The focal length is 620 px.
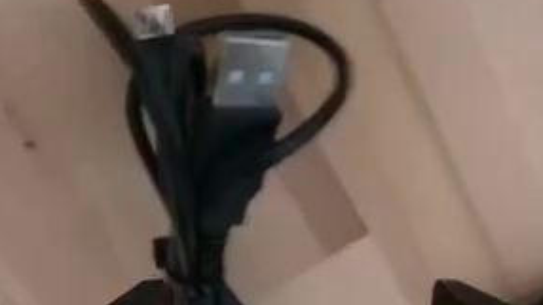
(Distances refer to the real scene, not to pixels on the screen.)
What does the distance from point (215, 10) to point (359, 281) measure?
0.270 feet

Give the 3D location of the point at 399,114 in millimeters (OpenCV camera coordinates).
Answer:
(32, -9, 155)

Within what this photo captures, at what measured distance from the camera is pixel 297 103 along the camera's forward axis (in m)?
0.15

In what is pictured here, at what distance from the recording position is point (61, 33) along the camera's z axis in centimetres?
13.4

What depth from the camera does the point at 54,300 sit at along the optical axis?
6.07 inches

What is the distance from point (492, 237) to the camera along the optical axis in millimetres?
172

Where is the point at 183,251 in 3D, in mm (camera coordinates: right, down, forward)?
(-20, 22, 138)

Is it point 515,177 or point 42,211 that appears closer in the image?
point 42,211

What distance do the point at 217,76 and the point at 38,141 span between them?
45 mm

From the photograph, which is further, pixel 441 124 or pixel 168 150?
pixel 441 124

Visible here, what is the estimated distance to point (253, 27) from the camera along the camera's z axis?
0.458 feet

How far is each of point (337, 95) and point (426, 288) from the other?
64 millimetres

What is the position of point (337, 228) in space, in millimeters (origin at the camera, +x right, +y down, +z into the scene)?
(17, 20, 162)

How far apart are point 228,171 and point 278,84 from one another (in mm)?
22

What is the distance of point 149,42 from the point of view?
129mm

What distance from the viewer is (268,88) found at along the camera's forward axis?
137mm

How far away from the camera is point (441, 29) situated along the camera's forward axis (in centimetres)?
15.0

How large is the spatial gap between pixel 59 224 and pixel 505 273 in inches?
4.87

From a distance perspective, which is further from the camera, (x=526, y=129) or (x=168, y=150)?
(x=526, y=129)

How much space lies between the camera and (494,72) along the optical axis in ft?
0.51
